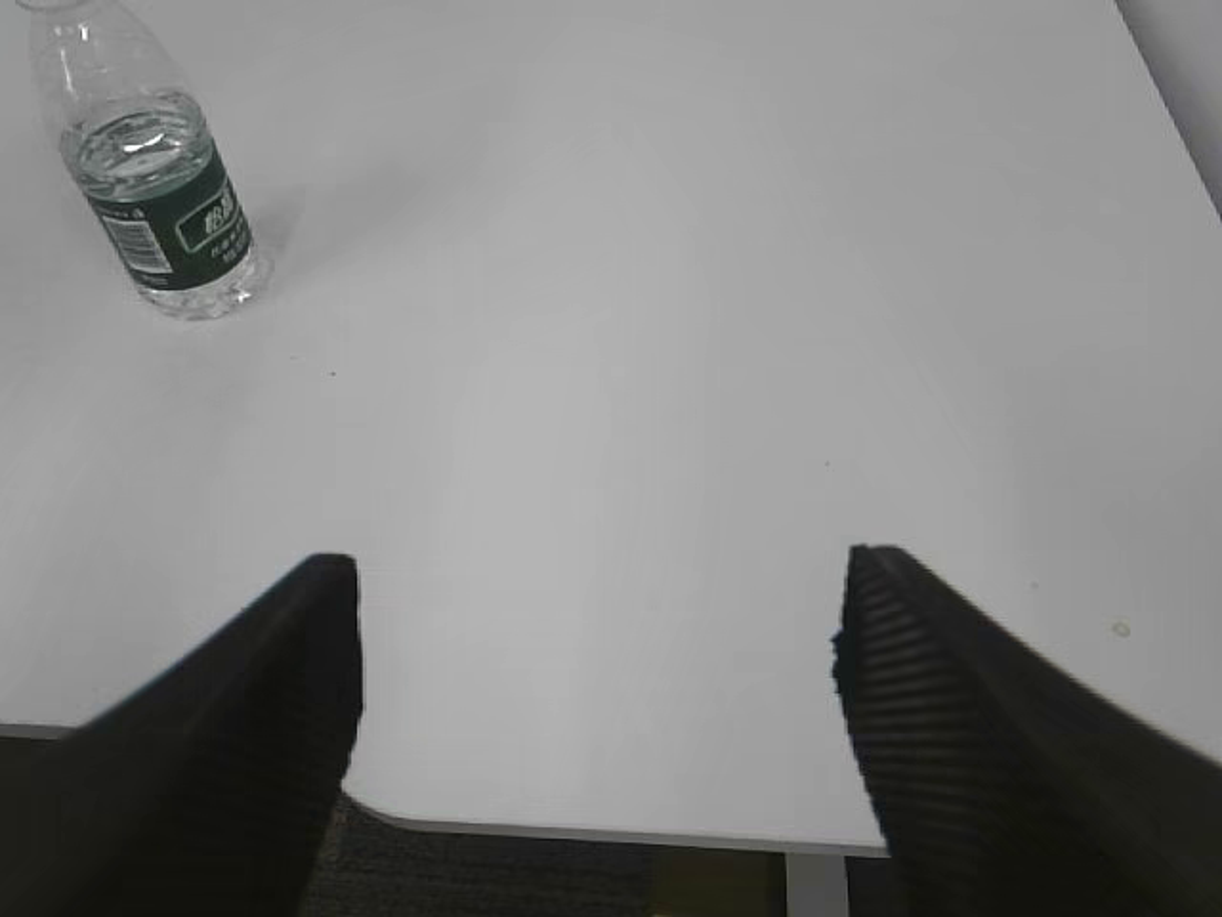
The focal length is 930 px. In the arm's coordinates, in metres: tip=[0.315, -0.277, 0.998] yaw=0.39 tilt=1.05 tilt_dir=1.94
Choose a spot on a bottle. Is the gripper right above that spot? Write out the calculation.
Bottle: pixel (121, 109)
Going straight down, the gripper lands at: (572, 915)
Gap right in the picture ≈ -0.181 m
Gap up in the picture ≈ 0.269 m
Picture right, in the arm's axes = (cos(yaw), sin(yaw)) = (cos(0.39), sin(0.39)) = (0.925, 0.380)
Picture up, in the arm's axes = (-sin(yaw), cos(yaw)) = (-0.380, 0.925)
Move = gap right × picture right + gap up × picture up = -0.181 × (0.925, 0.380) + 0.269 × (-0.380, 0.925) = (-0.270, 0.180) m
New position = tip + move = (0.315, -0.277) + (-0.270, 0.180) = (0.045, -0.097) m
Distance to move = √((-0.270)² + 0.180²) = 0.324 m
Lined up (within 0.02 m)? 0.324 ≥ 0.02, so no
